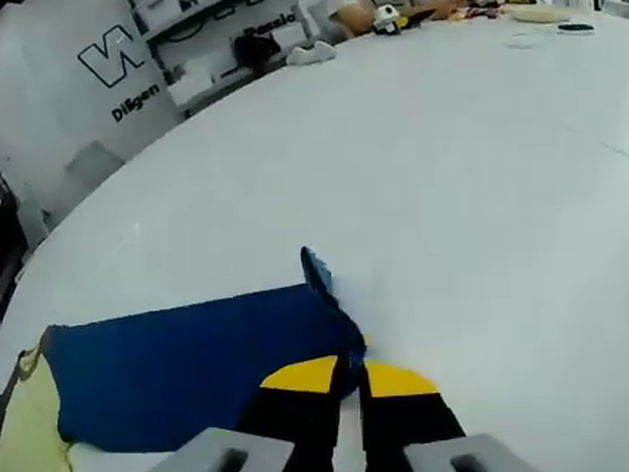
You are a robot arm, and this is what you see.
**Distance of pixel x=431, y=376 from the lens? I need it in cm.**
12 centimeters

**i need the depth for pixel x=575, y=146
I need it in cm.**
17 centimeters

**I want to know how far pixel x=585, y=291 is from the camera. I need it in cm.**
10 centimeters

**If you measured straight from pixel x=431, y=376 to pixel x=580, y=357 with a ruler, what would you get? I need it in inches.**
3 inches

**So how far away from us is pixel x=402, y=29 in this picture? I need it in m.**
0.72 meters

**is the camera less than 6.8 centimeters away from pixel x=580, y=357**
no

